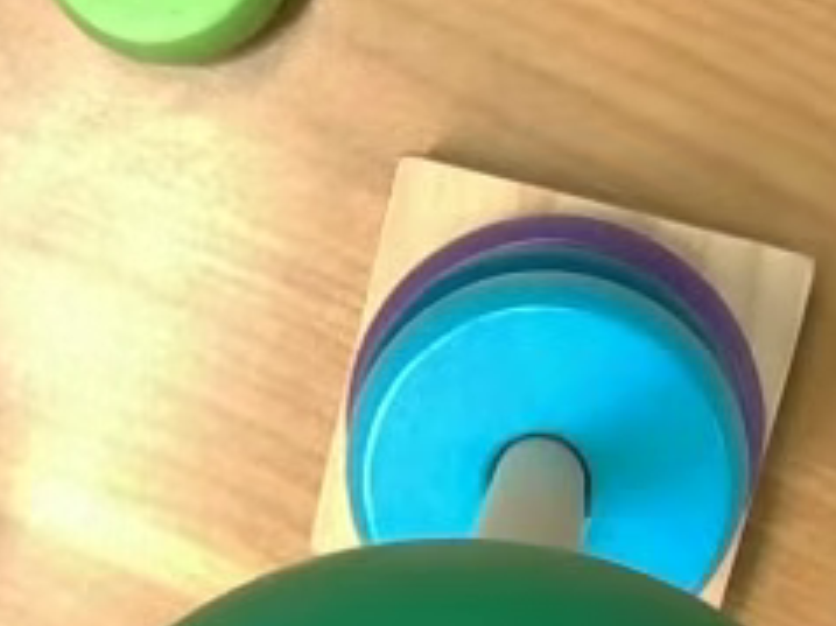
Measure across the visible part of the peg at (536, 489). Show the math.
Actual size ≈ 1.4 cm
Edges: (488, 483), (585, 496)
Apparent size = sqrt((585 - 488)^2 + (496 - 483)^2) = 98 px
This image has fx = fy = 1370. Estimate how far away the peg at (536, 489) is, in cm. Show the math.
Distance = focal length * actual size / apparent size = 1370 * 1.4 / 98 = 19.6 cm
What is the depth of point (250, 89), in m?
0.29
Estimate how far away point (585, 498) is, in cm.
21.0
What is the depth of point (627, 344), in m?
0.21
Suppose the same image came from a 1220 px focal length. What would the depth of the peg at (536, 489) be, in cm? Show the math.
Distance = focal length * actual size / apparent size = 1220 * 1.4 / 98 = 17.4 cm
